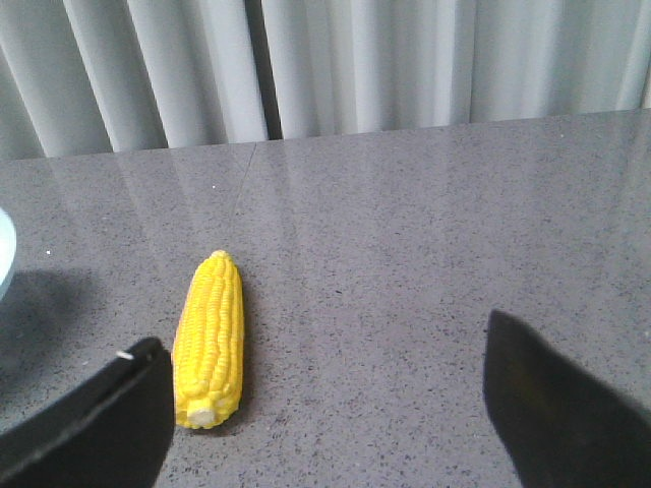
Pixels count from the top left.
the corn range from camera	34.3 centimeters
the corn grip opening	4.8 centimeters
